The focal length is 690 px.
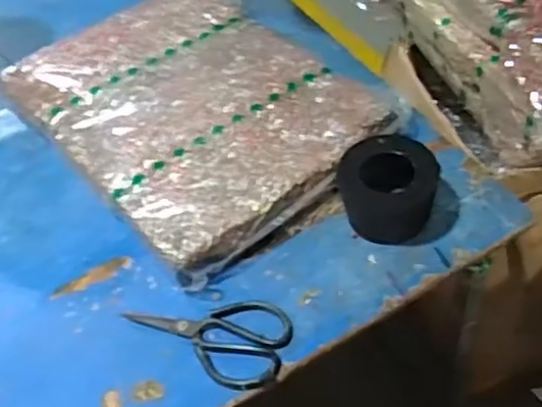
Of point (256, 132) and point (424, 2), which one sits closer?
point (256, 132)

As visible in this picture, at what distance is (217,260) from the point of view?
2.647 ft

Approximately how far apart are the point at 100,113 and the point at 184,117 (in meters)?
0.130

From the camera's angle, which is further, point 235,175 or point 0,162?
point 0,162

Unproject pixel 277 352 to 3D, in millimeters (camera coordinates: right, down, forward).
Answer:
(8, 158, 742)

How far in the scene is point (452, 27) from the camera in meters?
1.002

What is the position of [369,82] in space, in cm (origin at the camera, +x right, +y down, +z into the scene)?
(14.5, -17.7, 100.3)

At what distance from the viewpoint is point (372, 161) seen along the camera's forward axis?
0.811 meters

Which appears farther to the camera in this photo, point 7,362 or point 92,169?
point 92,169

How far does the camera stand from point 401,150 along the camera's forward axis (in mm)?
805

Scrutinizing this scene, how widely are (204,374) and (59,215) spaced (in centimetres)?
32.4

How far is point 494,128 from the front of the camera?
3.078 feet

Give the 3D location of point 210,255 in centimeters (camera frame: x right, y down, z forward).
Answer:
(-6.7, 5.9, 80.0)

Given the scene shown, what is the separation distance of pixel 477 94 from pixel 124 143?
1.625 feet

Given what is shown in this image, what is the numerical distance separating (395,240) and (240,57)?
388mm

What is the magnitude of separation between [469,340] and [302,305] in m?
0.401

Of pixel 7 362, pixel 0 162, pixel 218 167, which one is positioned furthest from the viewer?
pixel 0 162

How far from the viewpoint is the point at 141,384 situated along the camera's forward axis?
2.443 feet

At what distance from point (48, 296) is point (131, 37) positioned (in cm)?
44.3

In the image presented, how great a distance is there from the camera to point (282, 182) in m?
0.834

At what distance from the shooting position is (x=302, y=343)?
29.31 inches

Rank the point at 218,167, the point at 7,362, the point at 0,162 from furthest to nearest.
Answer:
the point at 0,162, the point at 218,167, the point at 7,362

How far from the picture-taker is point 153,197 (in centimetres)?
85.2
